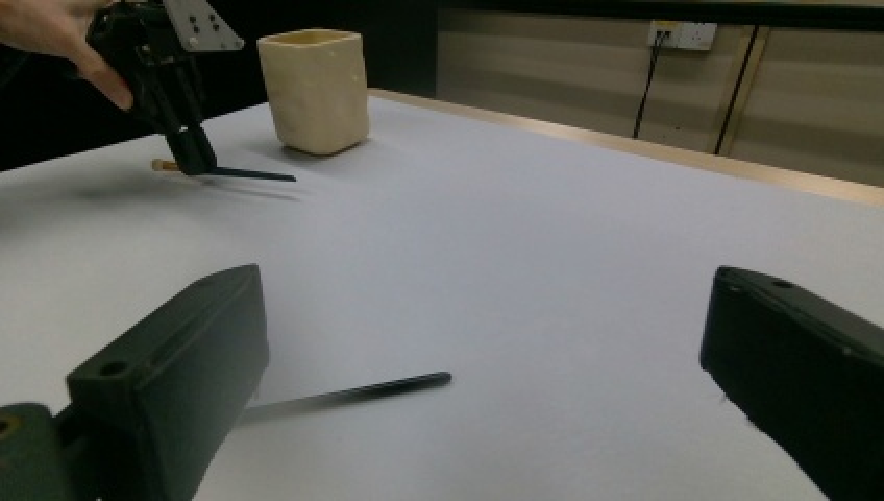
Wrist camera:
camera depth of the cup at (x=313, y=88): 429 mm
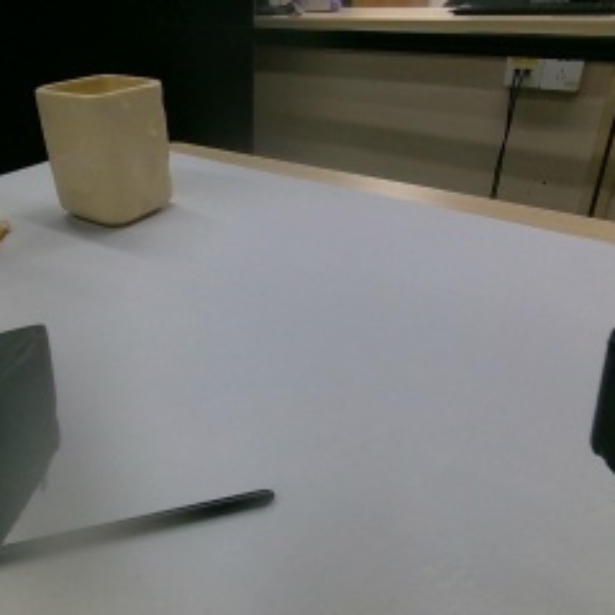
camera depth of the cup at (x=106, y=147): 439 mm
